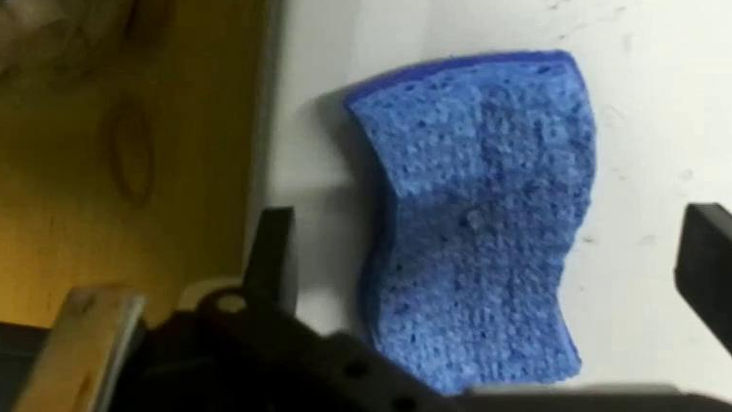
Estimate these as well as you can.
### Is the point at [374, 154] farther from the camera than the point at [697, 381], or is it the other way around?
The point at [697, 381] is farther.

### Is the sponge seen at [481, 226] nearer the camera than the point at [54, 111], or is it the reverse?
Looks like the sponge seen at [481, 226].

### Please tell me the depth of the point at [59, 186] as seen from the camera. Answer in centimetres.
Close to 38.8 cm.

